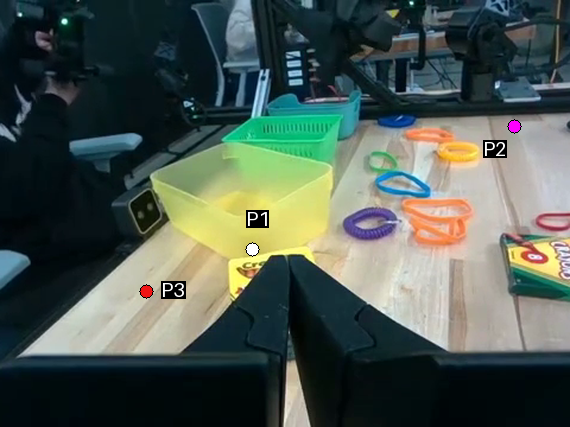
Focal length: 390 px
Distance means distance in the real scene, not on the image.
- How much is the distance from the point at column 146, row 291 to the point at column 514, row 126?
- Around 22.6 in.
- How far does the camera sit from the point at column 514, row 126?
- Around 23.8 in.
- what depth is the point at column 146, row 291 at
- Around 14.0 in.
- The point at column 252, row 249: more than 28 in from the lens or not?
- No.
